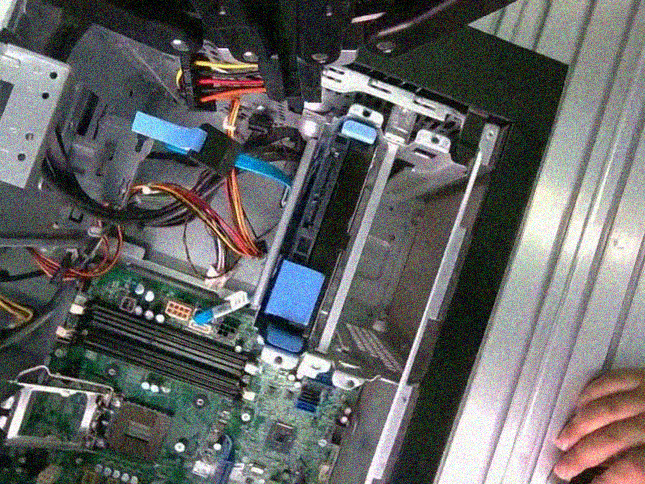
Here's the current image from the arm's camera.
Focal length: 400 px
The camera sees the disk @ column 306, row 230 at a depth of 0.19 m.
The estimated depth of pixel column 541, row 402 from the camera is 0.35 m.
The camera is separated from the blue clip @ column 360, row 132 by 0.19 m.
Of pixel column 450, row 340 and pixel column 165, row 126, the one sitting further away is pixel column 450, row 340.
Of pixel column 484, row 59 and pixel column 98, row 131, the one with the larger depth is pixel column 98, row 131.
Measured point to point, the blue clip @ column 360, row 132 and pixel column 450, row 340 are 0.10 m apart.
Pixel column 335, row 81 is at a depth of 0.18 m.
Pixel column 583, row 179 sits 0.36 m from the camera.
